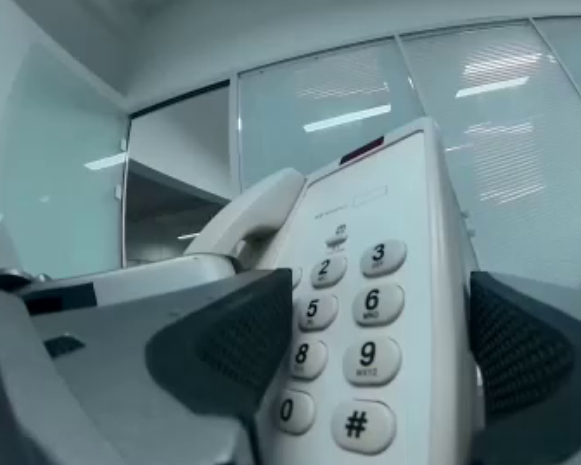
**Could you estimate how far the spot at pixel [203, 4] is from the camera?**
Roughly 1.754m.

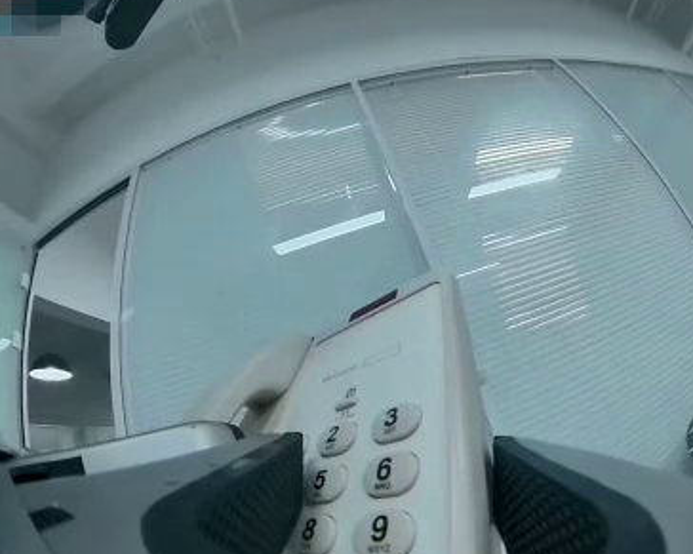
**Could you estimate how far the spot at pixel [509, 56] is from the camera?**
Roughly 1.084m.

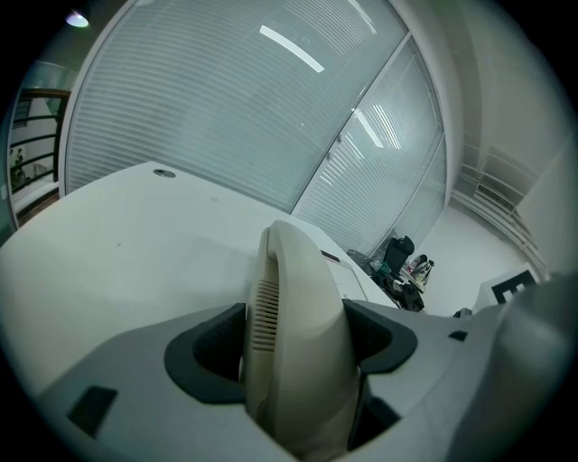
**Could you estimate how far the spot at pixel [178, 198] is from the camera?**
Roughly 0.226m.

